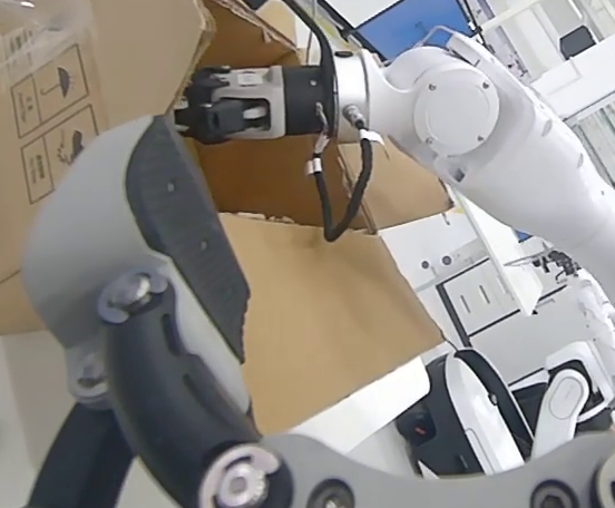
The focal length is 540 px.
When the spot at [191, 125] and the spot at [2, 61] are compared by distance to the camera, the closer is the spot at [2, 61].
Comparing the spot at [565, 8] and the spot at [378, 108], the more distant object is the spot at [565, 8].
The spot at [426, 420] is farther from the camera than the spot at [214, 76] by one hundred eighty-one centimetres.
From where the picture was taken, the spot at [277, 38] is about fifty-five centimetres away.
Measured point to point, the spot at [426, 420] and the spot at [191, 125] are two hundred four centimetres apart.
